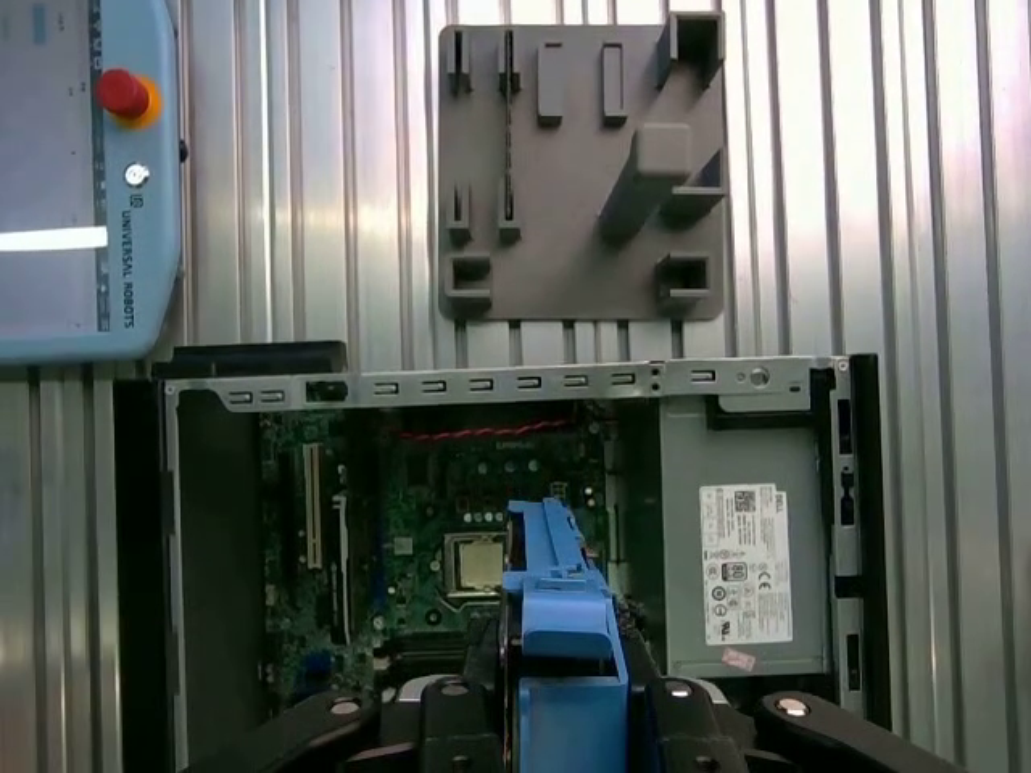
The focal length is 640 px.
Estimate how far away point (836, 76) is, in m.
0.474
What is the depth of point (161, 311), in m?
0.428
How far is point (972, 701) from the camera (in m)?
0.465
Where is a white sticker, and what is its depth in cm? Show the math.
Location: (746, 548)
Opposite edges: (742, 485), (748, 642)
Apparent size = sqrt((748 - 742)^2 + (642 - 485)^2) = 157 px
True size ≈ 7.7 cm
Distance = focal length * true size / apparent size = 640 * 7.7 / 157 = 31.4 cm
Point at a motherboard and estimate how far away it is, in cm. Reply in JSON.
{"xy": [384, 506], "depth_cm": 45.0}
